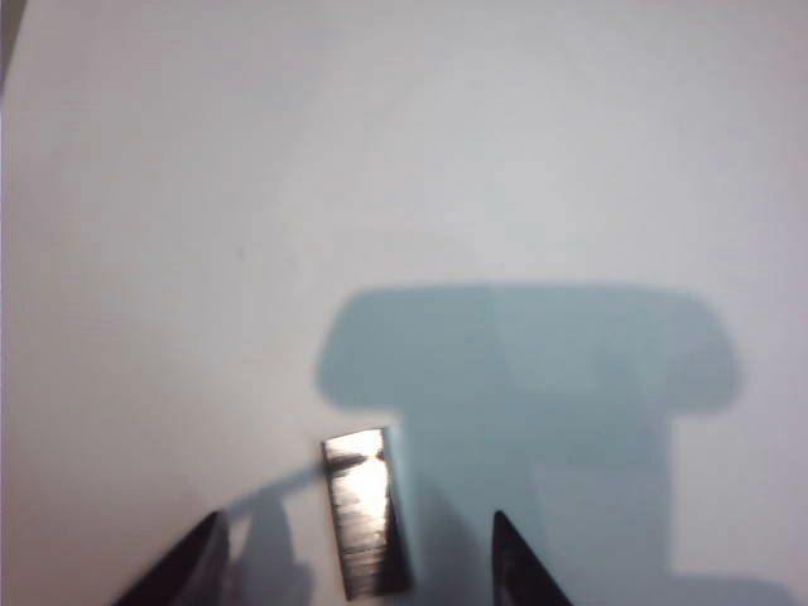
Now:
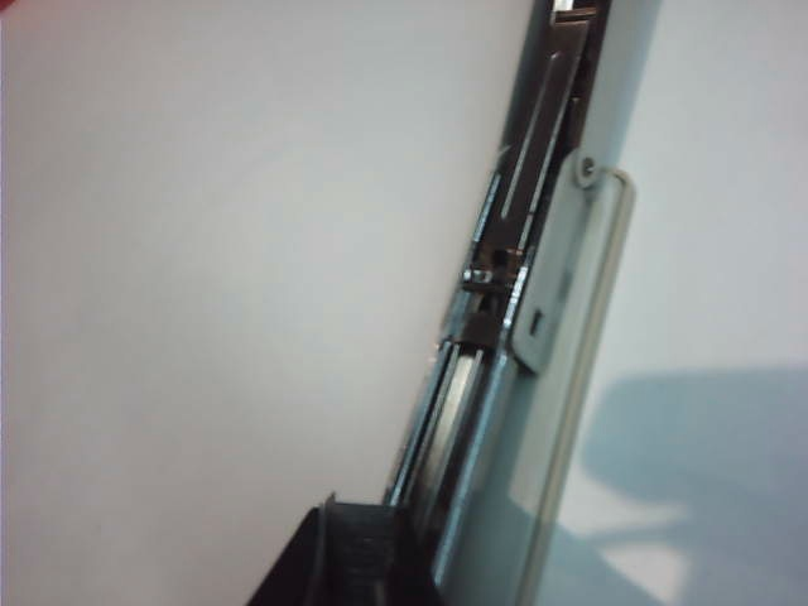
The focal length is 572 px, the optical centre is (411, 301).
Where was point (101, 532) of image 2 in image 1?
out of view
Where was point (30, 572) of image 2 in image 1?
out of view
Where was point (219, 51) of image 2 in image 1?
out of view
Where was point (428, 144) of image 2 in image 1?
out of view
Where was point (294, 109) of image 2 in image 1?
out of view
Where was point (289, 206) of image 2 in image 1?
out of view
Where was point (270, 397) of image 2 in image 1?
out of view
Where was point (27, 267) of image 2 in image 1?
out of view
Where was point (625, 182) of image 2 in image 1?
out of view
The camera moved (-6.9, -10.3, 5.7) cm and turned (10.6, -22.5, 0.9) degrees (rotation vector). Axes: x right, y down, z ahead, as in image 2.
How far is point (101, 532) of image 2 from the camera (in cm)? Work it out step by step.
In image 1: out of view, so can't triangulate
Depth by eye ≈ 19.4 cm
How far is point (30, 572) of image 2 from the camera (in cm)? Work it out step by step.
In image 1: out of view, so can't triangulate
Depth by eye ≈ 20.4 cm
